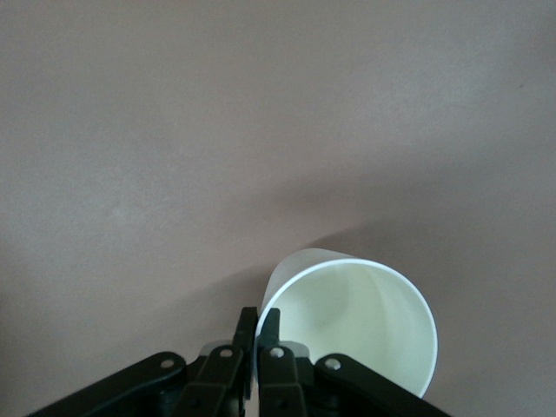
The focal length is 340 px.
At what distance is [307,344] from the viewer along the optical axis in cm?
21.5

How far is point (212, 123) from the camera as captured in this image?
0.851ft

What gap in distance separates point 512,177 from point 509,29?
0.122 m

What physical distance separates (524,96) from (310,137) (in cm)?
18.5

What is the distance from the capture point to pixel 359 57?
267 millimetres

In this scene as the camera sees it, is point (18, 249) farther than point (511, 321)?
No

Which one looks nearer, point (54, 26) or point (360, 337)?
point (360, 337)

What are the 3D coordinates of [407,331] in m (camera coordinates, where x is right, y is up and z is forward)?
(0.062, -0.058, 0.164)

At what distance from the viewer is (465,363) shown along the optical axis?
0.937ft

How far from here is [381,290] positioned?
19.2 cm

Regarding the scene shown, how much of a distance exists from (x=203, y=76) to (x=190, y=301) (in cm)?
17.4

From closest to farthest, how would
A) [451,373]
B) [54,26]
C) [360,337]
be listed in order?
[360,337] → [54,26] → [451,373]

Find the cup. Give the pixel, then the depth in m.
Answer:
(347, 330), 0.211 m

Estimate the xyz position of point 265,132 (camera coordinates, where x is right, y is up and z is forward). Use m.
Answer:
(-0.012, 0.062, 0.263)

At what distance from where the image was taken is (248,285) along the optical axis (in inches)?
10.50

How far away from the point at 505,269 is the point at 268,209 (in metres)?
0.209

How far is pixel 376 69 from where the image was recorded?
0.268 m

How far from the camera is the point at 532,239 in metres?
0.286
